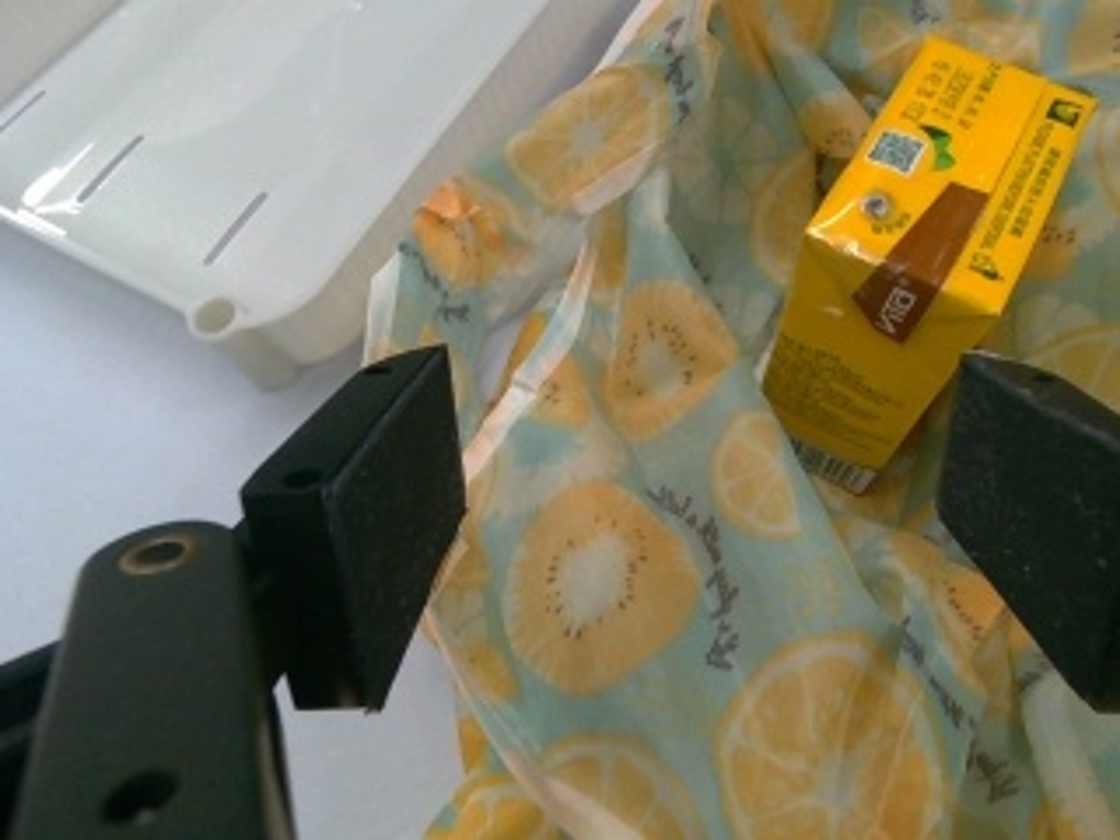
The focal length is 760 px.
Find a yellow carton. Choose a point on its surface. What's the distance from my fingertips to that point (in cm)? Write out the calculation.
Where the fingertips would meet: at (684, 387), depth ≈ 10.8 cm
Yellow carton: at (922, 232), depth ≈ 14.6 cm
Forward = object depth - fingertip depth = 14.6 - 10.8 = 3.8 cm
Right of the fingertips ≈ 4.7 cm
Down from the fingertips ≈ -3.1 cm
Straight-line distance = √(forward² + right² + down²) = √(3.8² + 4.7² + (-3.1)²) = 6.8 cm
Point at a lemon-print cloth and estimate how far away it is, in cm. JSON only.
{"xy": [750, 670], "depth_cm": 15.2}
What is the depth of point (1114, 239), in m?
0.191
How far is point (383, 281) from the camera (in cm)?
21.2
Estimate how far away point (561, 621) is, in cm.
15.9
